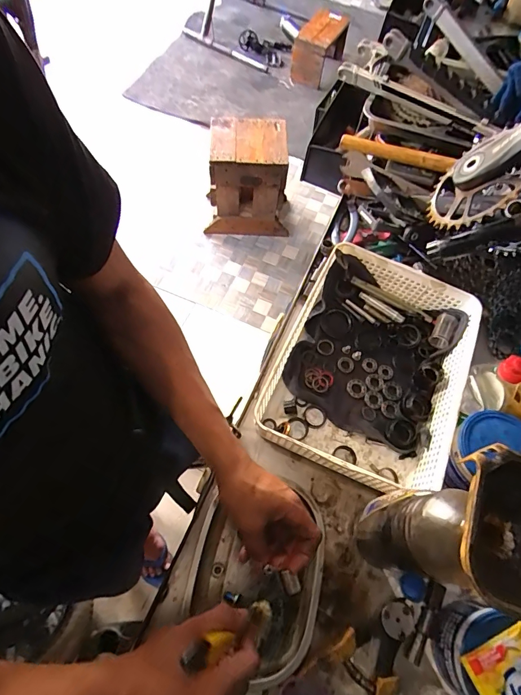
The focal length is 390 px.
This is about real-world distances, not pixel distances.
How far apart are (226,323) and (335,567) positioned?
122.7 cm

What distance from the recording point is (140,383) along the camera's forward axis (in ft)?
1.457

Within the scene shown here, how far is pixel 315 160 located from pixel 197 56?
185.4 cm

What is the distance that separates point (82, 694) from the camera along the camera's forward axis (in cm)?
32.4

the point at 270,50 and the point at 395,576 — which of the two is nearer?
the point at 395,576

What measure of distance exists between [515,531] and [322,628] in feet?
1.002

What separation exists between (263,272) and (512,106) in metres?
1.116

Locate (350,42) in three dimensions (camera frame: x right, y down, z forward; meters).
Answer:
(0.531, -1.788, 2.292)

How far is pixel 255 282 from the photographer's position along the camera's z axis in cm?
170.1

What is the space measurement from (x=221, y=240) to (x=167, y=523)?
1.188 meters

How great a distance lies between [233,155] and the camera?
1475mm

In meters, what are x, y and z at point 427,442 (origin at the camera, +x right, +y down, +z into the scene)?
(0.230, 0.131, 0.540)

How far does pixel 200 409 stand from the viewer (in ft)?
1.436

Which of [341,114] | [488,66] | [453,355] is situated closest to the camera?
[453,355]

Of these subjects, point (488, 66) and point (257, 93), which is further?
point (257, 93)

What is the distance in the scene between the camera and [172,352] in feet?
1.447

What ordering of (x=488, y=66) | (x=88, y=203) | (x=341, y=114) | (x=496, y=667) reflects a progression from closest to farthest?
(x=88, y=203)
(x=496, y=667)
(x=488, y=66)
(x=341, y=114)

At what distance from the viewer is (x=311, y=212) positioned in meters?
1.899

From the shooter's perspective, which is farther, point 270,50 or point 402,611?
point 270,50

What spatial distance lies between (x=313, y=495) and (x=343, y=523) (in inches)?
2.12

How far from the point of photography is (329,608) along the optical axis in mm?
487

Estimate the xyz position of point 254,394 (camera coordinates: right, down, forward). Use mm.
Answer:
(-10, 71, 595)

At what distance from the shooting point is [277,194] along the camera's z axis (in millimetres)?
1604
